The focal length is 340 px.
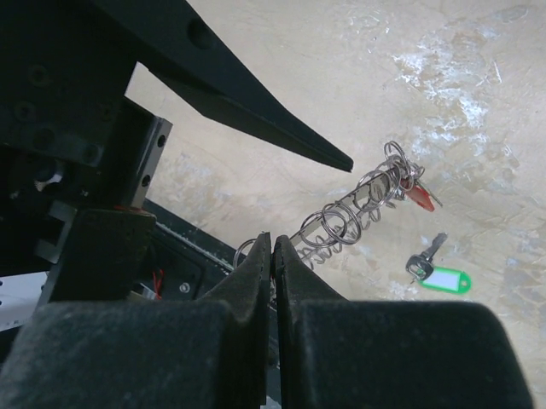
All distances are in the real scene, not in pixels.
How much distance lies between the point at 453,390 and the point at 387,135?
13.65 inches

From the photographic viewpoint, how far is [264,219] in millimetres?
411

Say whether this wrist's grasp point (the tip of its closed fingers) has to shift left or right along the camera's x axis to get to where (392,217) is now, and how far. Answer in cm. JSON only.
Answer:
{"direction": "right", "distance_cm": 12.0}

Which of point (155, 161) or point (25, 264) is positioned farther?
point (155, 161)

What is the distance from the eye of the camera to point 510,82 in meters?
0.30

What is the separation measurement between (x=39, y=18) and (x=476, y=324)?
4.35 inches

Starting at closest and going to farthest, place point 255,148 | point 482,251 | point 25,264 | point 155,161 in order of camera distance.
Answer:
point 25,264
point 155,161
point 482,251
point 255,148

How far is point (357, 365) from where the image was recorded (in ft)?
0.10

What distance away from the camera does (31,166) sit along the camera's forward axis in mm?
109

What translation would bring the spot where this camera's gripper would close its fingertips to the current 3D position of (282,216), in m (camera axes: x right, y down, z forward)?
(0.006, -0.007, 0.250)

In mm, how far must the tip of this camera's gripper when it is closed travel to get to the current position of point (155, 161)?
68

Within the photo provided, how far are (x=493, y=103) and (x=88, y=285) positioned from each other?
352mm

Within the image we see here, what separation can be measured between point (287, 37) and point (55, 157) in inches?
14.07

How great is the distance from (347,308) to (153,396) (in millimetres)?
20

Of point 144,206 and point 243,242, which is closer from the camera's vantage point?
point 243,242

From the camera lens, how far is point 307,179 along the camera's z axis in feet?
1.27

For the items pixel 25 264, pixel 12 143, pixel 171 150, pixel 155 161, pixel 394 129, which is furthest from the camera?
pixel 171 150

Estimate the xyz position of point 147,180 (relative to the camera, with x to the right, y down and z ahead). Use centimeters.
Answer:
(-6.2, -1.4, 15.7)

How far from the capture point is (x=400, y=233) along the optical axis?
345mm

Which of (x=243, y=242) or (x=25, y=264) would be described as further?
(x=243, y=242)

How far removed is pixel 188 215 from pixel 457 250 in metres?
0.33

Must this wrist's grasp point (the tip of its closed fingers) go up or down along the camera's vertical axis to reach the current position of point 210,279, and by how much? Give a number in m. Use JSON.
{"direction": "down", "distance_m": 0.077}

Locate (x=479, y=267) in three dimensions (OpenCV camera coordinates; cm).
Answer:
(19.1, 5.5, 31.6)

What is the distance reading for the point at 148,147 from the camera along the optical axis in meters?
0.15

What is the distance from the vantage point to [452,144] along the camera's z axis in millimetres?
323

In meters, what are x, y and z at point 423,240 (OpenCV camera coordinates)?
(0.146, 0.032, 0.336)

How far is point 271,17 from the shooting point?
40.1 cm
